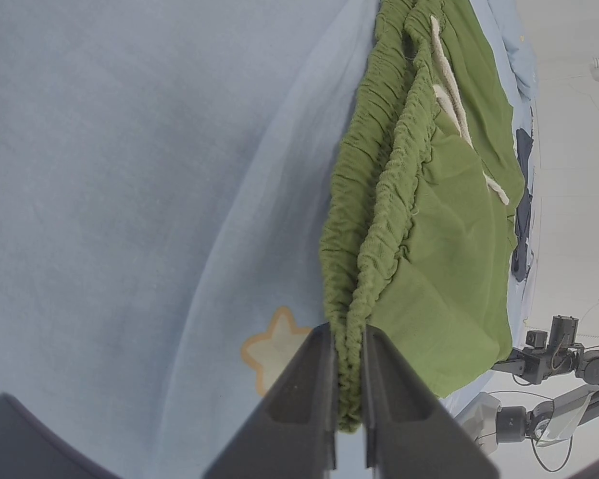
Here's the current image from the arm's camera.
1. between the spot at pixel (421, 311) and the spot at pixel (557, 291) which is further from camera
spot at pixel (557, 291)
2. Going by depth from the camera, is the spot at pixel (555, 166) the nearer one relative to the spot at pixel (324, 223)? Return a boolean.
False
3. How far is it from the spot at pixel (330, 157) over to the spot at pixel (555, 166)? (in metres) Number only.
1.214
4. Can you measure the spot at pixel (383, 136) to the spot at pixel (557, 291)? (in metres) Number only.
1.052
